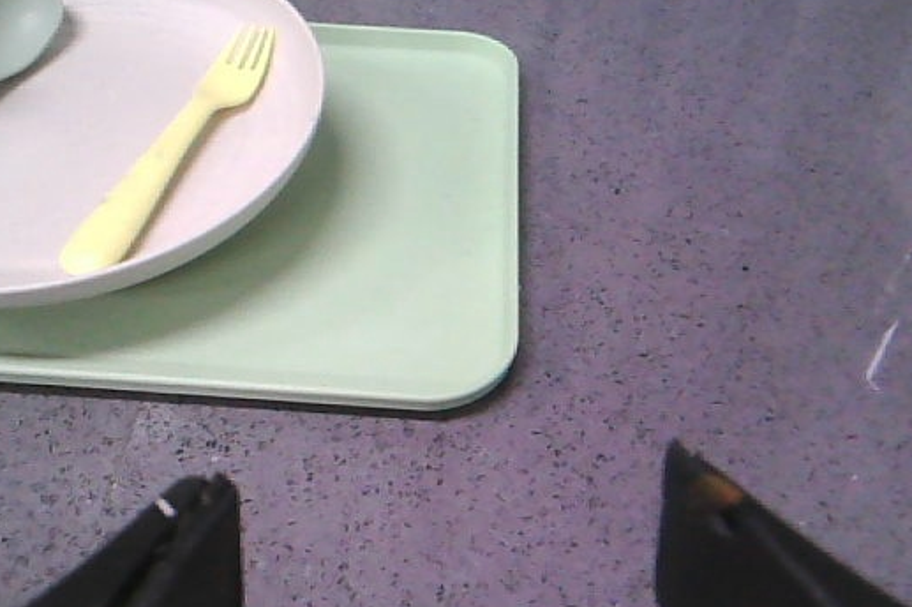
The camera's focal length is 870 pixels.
Query: If the fork at pixel (x=104, y=237) swapped spots with whatever lies at the centre of the frame, would the fork at pixel (x=104, y=237) head left or right?
Result: right
Query: Is the gripper's right side, from the camera's view, the side facing the grey-green spoon at pixel (x=18, y=23)?
Result: no
